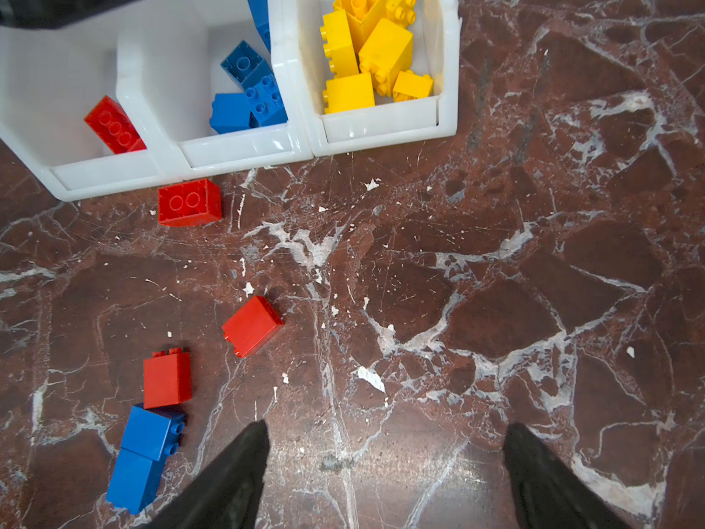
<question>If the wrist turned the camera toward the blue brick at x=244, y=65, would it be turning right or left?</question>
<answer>left</answer>
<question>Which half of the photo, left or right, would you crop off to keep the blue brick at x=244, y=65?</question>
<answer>right</answer>
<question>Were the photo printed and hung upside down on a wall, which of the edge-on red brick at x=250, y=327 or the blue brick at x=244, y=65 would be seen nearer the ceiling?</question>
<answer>the edge-on red brick</answer>
